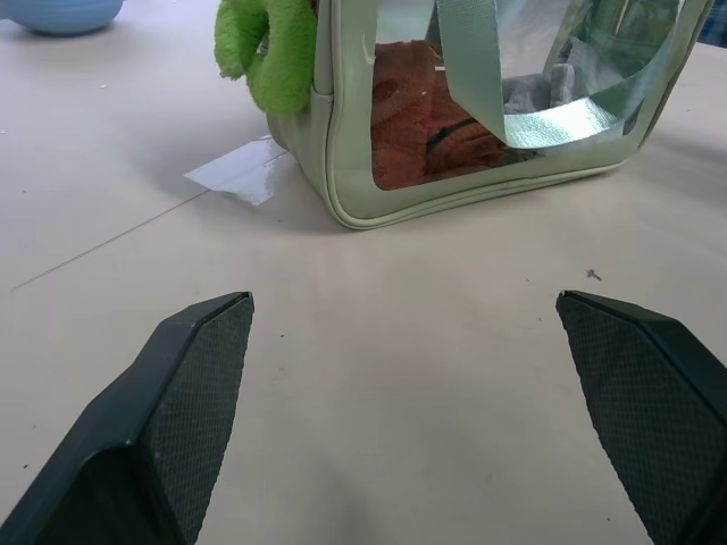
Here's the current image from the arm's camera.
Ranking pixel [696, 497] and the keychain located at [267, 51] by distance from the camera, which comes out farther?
keychain located at [267, 51]

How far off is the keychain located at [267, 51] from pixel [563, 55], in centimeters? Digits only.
18.1

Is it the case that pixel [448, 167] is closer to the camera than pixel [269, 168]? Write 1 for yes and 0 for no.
1

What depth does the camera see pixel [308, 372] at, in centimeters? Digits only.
18.0

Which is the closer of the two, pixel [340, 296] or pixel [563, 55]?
pixel [340, 296]

